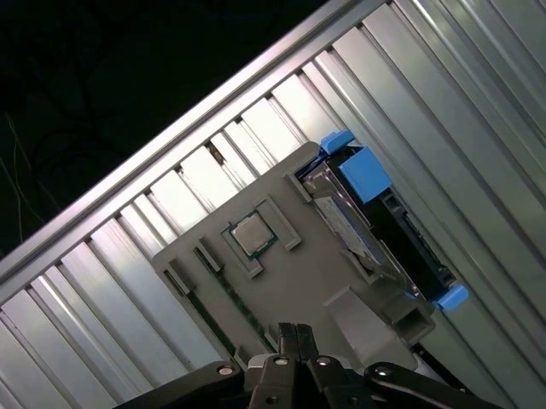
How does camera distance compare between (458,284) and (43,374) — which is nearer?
(458,284)

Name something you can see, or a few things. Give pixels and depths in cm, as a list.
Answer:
- silver chip [249,234]: 33.0 cm
- table [478,112]: 34.7 cm
- holder [299,282]: 34.0 cm

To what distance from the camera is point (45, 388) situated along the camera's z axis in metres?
0.347

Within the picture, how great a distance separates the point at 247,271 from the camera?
1.082 ft

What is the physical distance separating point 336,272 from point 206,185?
16.0 cm

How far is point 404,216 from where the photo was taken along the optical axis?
0.195m

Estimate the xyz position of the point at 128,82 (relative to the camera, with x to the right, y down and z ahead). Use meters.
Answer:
(-0.499, -0.439, 1.155)

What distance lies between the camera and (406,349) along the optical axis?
0.204m

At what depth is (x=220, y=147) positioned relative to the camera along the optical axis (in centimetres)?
34.6

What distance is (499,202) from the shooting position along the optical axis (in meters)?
0.348

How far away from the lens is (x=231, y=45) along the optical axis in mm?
1158

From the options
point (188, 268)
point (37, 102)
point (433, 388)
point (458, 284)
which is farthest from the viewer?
point (37, 102)

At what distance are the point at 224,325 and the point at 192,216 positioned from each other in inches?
4.56

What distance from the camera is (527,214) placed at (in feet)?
1.144

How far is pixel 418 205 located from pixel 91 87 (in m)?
1.194

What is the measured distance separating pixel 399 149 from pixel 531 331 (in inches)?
9.33

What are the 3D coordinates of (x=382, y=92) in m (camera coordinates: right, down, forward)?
(0.114, -0.121, 0.347)

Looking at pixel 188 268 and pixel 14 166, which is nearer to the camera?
pixel 188 268
